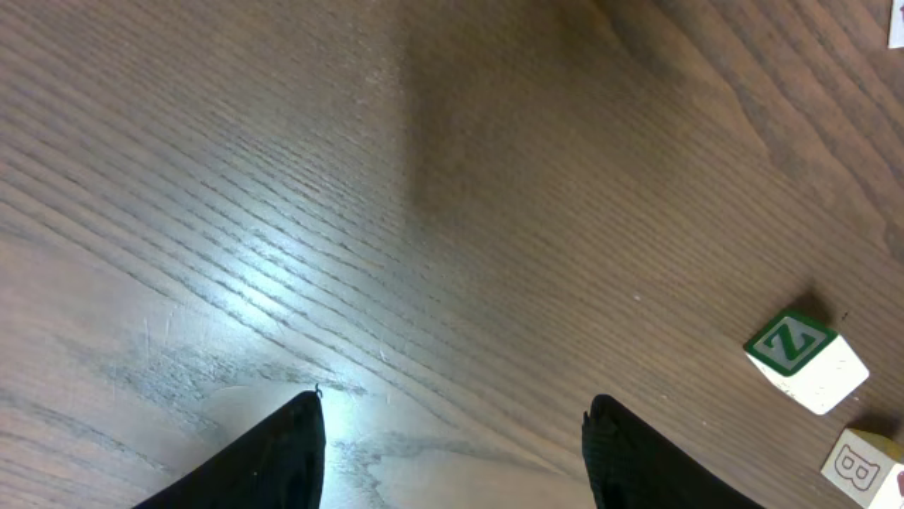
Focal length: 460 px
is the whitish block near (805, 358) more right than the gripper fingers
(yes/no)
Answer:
Yes
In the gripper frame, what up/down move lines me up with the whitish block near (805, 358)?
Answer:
5.9 cm down
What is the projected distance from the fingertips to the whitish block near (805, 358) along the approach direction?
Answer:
9.2 cm
